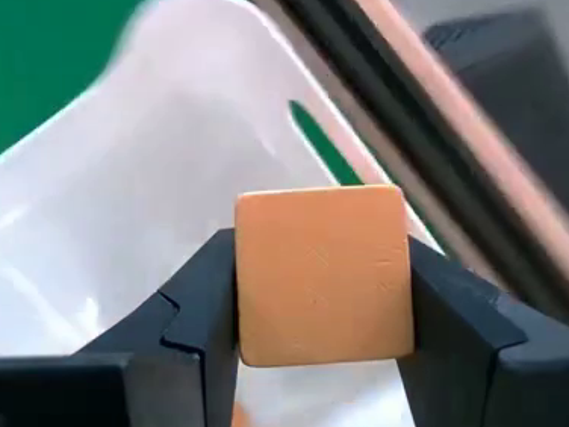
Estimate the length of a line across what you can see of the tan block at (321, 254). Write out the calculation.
Actual size ≈ 3.0 cm
Endpoints: (317, 190), (328, 362)
Size in pixels = √((328 − 317)² + (362 − 190)²) = 172 px
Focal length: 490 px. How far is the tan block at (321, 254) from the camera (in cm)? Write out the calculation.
Depth = focal length × actual size ÷ size in pixels = 490 × 3.0 ÷ 172 = 8.5 cm
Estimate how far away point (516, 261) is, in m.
0.216
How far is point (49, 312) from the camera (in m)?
0.193
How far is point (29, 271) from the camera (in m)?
0.191
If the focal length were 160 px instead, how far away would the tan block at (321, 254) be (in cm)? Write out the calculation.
Depth = focal length × actual size ÷ size in pixels = 160 × 3.0 ÷ 172 = 2.8 cm
